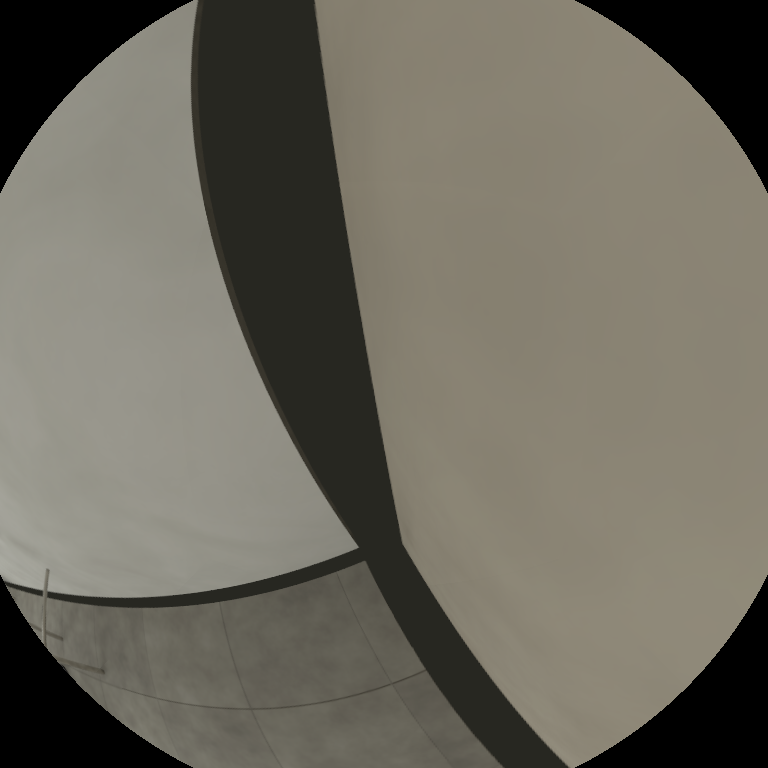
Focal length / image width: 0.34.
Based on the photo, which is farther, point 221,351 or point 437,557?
point 437,557

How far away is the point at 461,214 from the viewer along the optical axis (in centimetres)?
8.6

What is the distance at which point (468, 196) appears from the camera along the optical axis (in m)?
0.08

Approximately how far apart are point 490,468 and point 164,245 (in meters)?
0.35

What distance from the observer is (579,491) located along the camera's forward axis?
0.07 meters

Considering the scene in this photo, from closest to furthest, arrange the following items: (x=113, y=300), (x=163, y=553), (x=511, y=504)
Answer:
(x=511, y=504), (x=113, y=300), (x=163, y=553)

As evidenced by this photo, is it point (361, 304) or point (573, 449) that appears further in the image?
point (361, 304)

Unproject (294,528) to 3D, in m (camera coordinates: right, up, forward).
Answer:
(-0.206, -0.333, 0.507)

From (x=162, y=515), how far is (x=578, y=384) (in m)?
0.62

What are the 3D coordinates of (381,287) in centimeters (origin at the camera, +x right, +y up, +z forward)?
(-0.2, 7.4, 18.9)

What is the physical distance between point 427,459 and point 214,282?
283 millimetres

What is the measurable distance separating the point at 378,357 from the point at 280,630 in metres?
0.84

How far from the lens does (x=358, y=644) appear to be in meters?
0.45

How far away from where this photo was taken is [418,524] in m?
0.37

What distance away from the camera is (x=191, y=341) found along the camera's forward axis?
237mm

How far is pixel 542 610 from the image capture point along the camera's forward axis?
0.349 feet

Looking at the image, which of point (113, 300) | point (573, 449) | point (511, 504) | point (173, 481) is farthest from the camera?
point (173, 481)

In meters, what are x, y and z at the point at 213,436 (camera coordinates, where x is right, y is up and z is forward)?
(-0.244, -0.075, 0.309)

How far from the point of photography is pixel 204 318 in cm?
23.3

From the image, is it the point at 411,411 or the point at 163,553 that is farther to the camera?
the point at 163,553

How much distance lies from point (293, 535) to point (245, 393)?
417 millimetres

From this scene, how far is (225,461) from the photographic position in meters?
0.34

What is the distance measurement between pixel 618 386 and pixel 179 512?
59.8 centimetres
